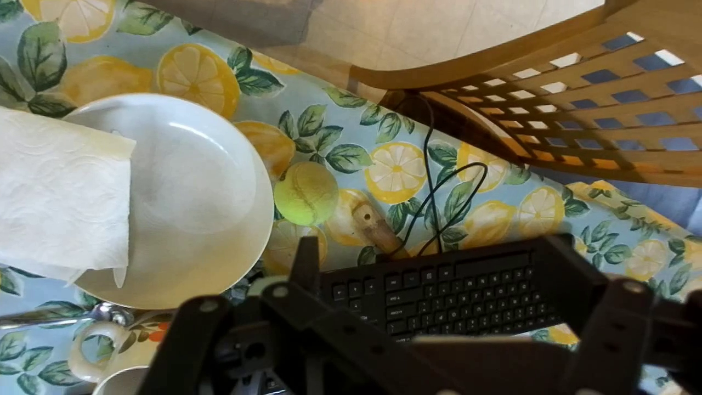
What's the distance between the wooden handle at (379, 227) and the white plate at (192, 209)? Tell me briefly. Answer: The distance is about 0.211 meters.
i need the depth for the shift key at (403, 297)
Tell me briefly. Answer: About 0.488 meters from the camera.
How much distance separates the camera from the tennis ball at (306, 192)? Tell me briefly. Answer: Somewhere near 0.453 meters.
Between the white plate at (192, 209) and the wooden handle at (379, 227), how much farther out is the latter? Tell me briefly. Answer: Approximately 0.065 meters.
From the viewpoint of this shot, is the keyboard at (466, 299) under 0.9 meters away? Return a boolean. Answer: true
distance from camera to pixel (219, 58)? Tell me briefly. Answer: That's 0.394 meters.
the depth at pixel (293, 289)? Tell me briefly. Answer: Somewhere near 0.114 meters.
Depth-wise, pixel (88, 39) or pixel (413, 378): which comes first? Tell me briefly. Answer: Pixel (413, 378) is nearer.
